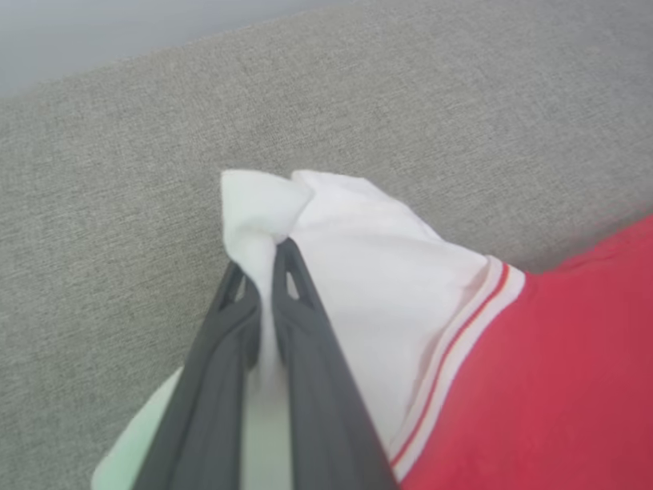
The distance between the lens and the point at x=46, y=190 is 17.5 cm.
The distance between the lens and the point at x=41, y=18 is 29.3 cm.
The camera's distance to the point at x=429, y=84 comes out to 23.3 cm.
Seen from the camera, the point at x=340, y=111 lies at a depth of 21.6 cm.
